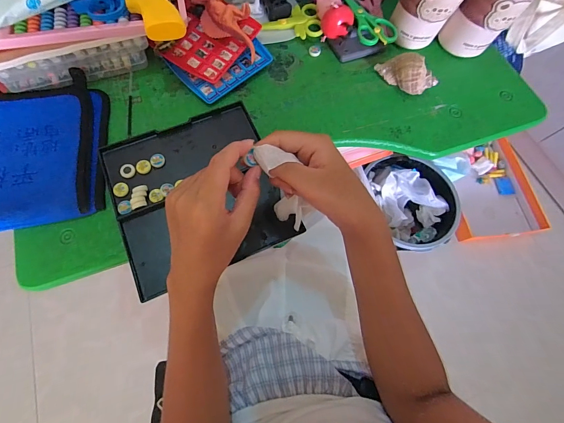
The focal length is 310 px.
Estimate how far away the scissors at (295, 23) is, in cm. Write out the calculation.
Edges: (261, 31), (320, 21)
Physical span parallel to the image plane ≈ 9.5 cm
Span in the image = √((320 - 261)² + (31 - 21)²) = 60 px
Distance = focal length · physical span / span in the image = 310 · 9.5 / 60 = 49.1 cm
